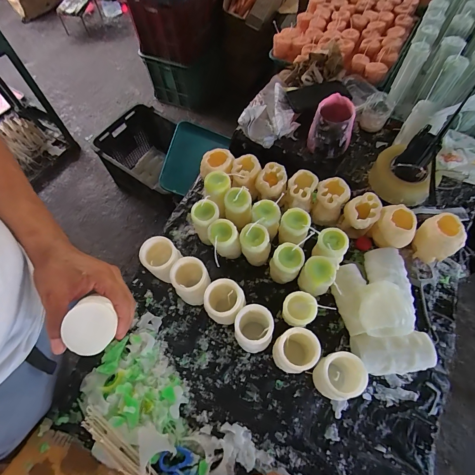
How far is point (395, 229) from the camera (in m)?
0.546
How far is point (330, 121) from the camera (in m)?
0.649
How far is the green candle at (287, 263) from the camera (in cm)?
54.2
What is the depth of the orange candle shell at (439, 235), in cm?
56.5
